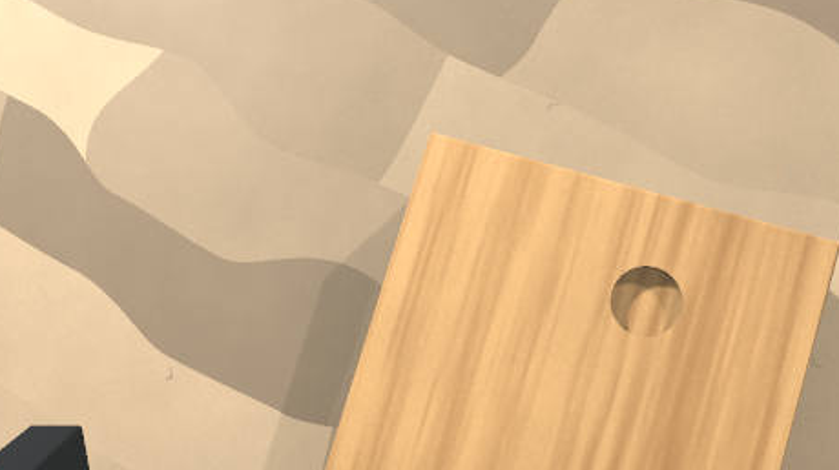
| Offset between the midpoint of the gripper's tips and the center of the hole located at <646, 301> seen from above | 3.7 cm |
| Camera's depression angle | 77 degrees |
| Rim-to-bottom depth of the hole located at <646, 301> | 0.3 cm |
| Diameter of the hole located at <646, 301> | 1.4 cm |
